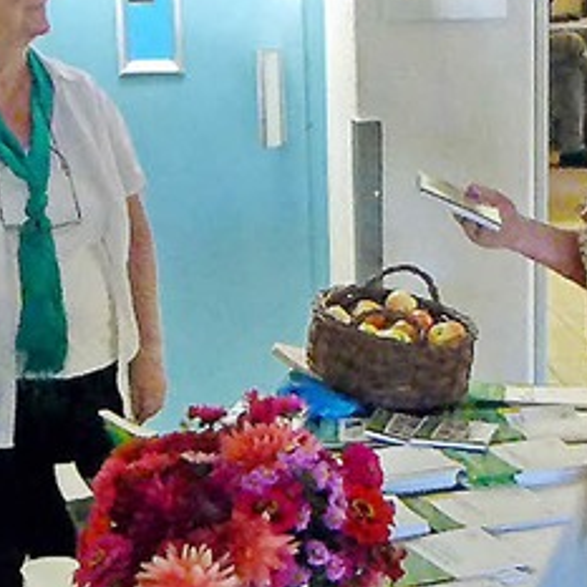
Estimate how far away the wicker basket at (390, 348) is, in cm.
225.8
